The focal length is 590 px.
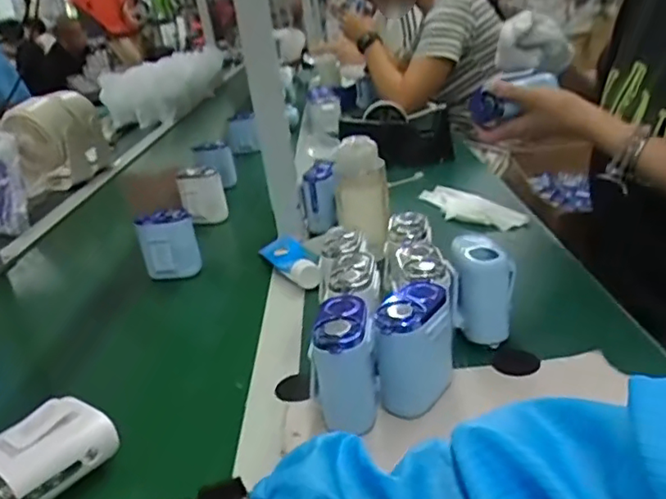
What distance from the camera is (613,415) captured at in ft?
0.904

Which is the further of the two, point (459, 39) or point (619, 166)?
point (459, 39)

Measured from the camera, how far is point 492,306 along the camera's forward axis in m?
0.506

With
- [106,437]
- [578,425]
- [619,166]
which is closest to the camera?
[578,425]

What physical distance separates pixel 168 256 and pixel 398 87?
1274 millimetres

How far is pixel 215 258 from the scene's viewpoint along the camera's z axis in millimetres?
968

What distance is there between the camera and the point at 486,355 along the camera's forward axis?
0.506 meters

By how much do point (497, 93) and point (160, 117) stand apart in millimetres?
1598

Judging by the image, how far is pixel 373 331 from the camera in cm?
41.9

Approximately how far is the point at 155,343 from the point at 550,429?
775 mm

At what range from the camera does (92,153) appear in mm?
1427

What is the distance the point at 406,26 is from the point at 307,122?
0.936 m

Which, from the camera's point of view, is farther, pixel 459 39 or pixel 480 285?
pixel 459 39

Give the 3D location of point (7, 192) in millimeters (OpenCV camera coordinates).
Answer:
(-589, -103, 1073)

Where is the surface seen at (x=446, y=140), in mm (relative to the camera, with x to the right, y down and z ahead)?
(205, -198, 1074)

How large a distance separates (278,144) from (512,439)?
1.880 ft

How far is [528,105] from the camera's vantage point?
69.3 centimetres

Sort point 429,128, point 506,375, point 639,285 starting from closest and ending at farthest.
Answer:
point 506,375, point 639,285, point 429,128

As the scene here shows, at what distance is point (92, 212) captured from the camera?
51.77 inches

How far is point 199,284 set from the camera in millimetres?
961

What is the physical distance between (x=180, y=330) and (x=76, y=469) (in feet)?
1.840

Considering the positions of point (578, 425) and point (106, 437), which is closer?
point (578, 425)

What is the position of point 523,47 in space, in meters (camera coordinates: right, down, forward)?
(0.248, -0.263, 0.772)
